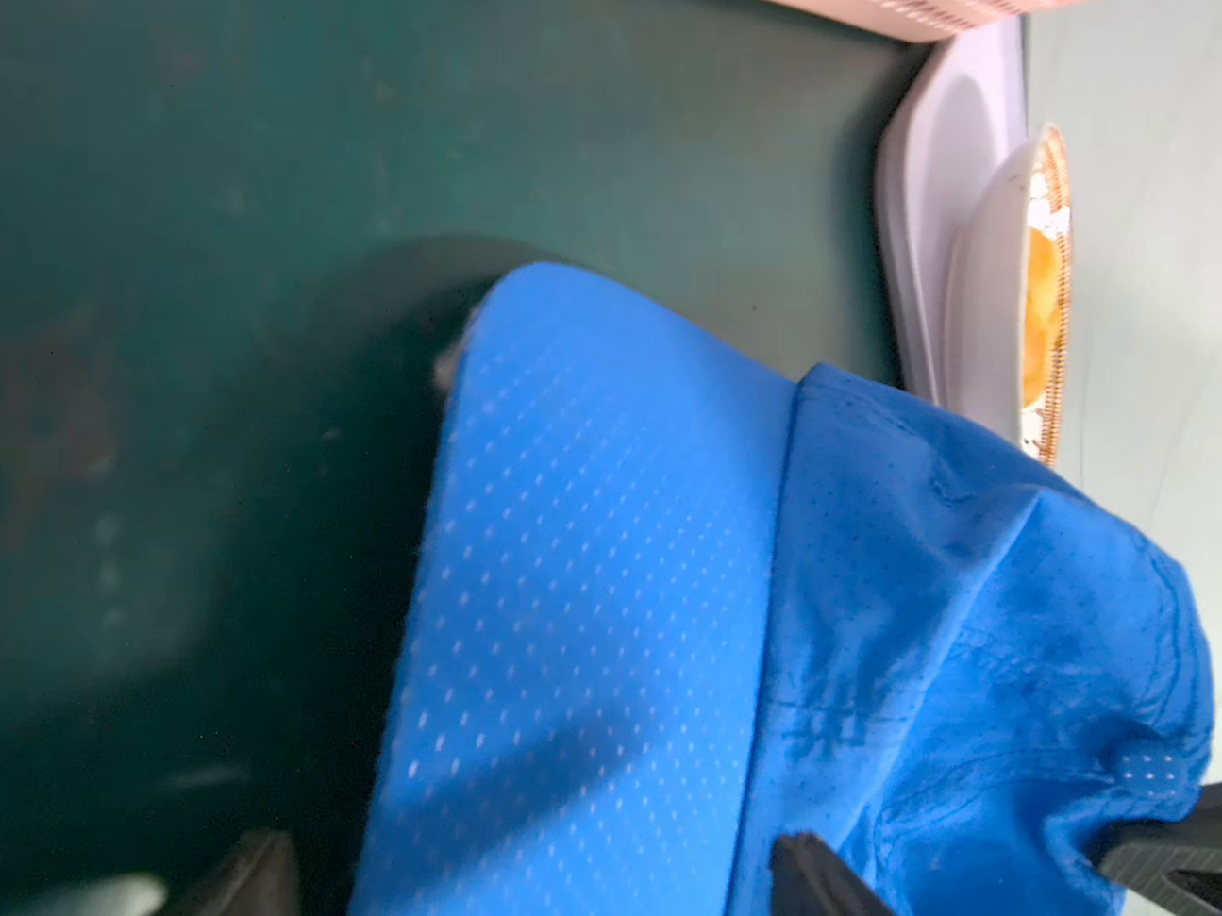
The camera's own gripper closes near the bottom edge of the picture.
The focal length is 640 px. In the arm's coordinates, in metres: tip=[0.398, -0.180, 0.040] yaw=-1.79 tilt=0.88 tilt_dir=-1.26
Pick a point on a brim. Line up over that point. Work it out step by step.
Brim: at (562, 771)
Where the gripper would land: (531, 869)
Offset right in the picture ≈ 0.003 m
Offset up in the picture ≈ 0.014 m
Picture right, in the arm's axes = (cos(yaw), sin(yaw)) = (cos(-1.79), sin(-1.79)) = (-0.217, -0.976)
Picture up, in the arm's axes = (-sin(yaw), cos(yaw)) = (0.976, -0.217)
Move = offset right × picture right + offset up × picture up = 0.003 × (-0.217, -0.976) + 0.014 × (0.976, -0.217) = (0.013, -0.006) m
New position = tip + move = (0.398, -0.180) + (0.013, -0.006) = (0.411, -0.186) m
Distance to move = √(0.013² + (-0.006)²) = 0.014 m
Lined up to begin with (within 0.02 m)? 0.014 < 0.02, so yes
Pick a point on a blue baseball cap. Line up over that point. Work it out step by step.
Blue baseball cap: at (770, 609)
Where the gripper would land: (531, 869)
Offset right in the picture ≈ 0.054 m
Offset up in the picture ≈ 0.030 m
Picture right, in the arm's axes = (cos(yaw), sin(yaw)) = (cos(-1.79), sin(-1.79)) = (-0.217, -0.976)
Picture up, in the arm's axes = (-sin(yaw), cos(yaw)) = (0.976, -0.217)
Move = offset right × picture right + offset up × picture up = 0.054 × (-0.217, -0.976) + 0.030 × (0.976, -0.217) = (0.018, -0.059) m
New position = tip + move = (0.398, -0.180) + (0.018, -0.059) = (0.416, -0.239) m
Distance to move = √(0.018² + (-0.059)²) = 0.062 m
Lined up to begin with (within 0.02 m)? 0.062 ≥ 0.02, so no
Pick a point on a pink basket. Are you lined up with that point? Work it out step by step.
Pink basket: at (946, 8)
Where the gripper would land: (531, 869)
Offset right in the picture ≈ 0.201 m
Offset up in the picture ≈ 0.206 m
Picture right, in the arm's axes = (cos(yaw), sin(yaw)) = (cos(-1.79), sin(-1.79)) = (-0.217, -0.976)
Picture up, in the arm's axes = (-sin(yaw), cos(yaw)) = (0.976, -0.217)
Move = offset right × picture right + offset up × picture up = 0.201 × (-0.217, -0.976) + 0.206 × (0.976, -0.217) = (0.157, -0.241) m
New position = tip + move = (0.398, -0.180) + (0.157, -0.241) = (0.555, -0.421) m
Distance to move = √(0.157² + (-0.241)²) = 0.288 m
Lined up (within 0.02 m)? 0.288 ≥ 0.02, so no
